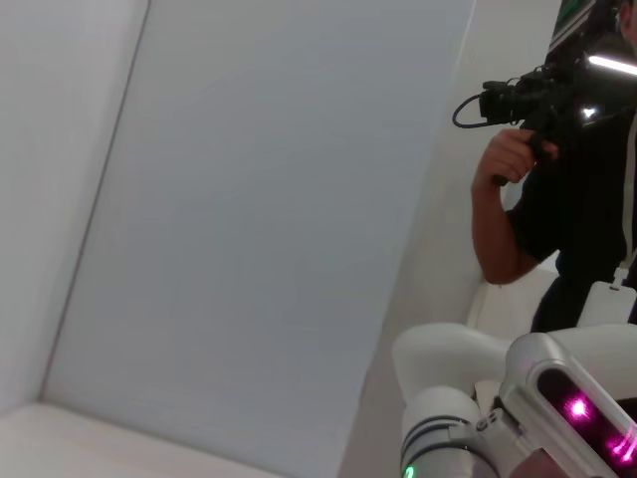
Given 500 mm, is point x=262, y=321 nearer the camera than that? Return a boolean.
False
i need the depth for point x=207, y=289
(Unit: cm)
The depth is 78.5 cm.
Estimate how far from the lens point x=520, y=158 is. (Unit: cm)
I'd estimate 75.8 cm.
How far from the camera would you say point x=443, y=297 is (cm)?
The depth is 118.1 cm.
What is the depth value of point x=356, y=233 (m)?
0.782 m or so.
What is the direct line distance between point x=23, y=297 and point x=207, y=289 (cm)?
Roughly 21.2 cm.
